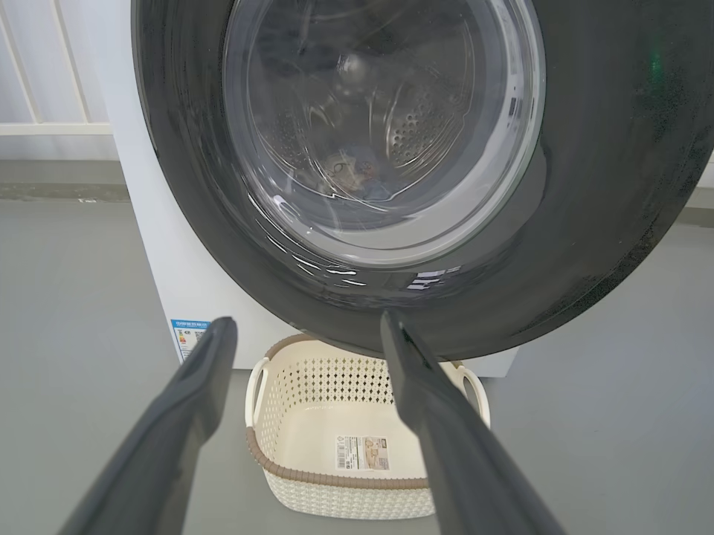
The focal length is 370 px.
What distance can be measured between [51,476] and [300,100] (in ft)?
1.94

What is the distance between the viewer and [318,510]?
0.41 meters

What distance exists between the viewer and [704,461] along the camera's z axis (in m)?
0.56

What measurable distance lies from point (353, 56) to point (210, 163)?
191mm

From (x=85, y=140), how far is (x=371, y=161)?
112.3 cm

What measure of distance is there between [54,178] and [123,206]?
0.23 meters

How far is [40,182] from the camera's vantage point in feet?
3.24

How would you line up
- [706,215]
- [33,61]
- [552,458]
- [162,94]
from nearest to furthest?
[162,94] → [552,458] → [33,61] → [706,215]

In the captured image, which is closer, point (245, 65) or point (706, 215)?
point (245, 65)

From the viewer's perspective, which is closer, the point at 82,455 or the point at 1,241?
the point at 82,455

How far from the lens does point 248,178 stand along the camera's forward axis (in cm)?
40.9

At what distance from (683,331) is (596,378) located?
0.995 ft

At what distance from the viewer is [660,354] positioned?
746 mm

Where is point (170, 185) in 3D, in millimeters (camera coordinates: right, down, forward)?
(-208, -92, 385)

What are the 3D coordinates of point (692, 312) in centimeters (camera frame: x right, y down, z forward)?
(76.5, 10.2, 87.9)

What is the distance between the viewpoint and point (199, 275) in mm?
488

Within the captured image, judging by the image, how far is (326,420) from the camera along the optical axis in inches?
22.19

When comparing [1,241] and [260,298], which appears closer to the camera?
[260,298]

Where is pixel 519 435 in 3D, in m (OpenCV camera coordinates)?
(0.242, 0.253, 0.571)

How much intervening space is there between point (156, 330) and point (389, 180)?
53.4cm

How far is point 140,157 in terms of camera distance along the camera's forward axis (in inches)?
15.47

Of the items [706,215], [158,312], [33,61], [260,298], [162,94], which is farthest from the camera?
[706,215]

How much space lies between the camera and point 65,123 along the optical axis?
0.99 meters
